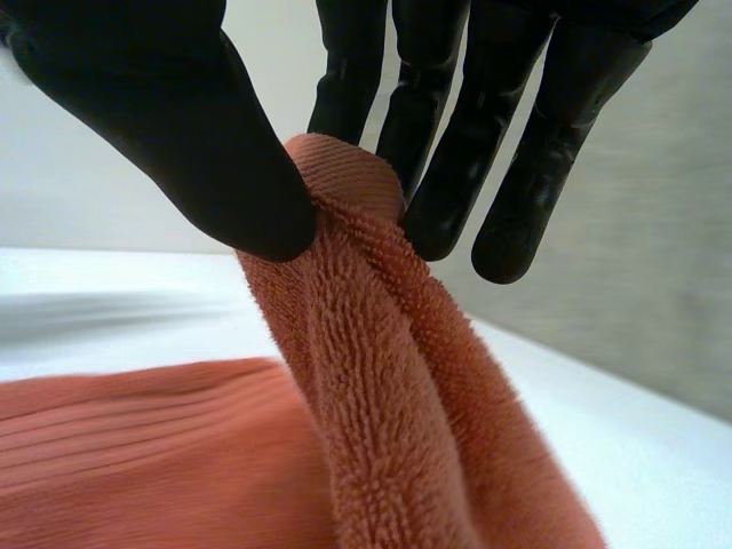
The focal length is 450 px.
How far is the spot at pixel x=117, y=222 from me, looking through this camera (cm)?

Around 59.9 cm

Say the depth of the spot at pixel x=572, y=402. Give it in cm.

Around 43.7 cm

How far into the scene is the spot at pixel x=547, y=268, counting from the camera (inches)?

Around 23.9 in

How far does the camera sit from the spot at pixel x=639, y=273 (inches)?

Around 20.9 in

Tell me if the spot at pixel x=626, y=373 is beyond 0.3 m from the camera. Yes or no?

Yes

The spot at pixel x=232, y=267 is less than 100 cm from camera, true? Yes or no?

Yes

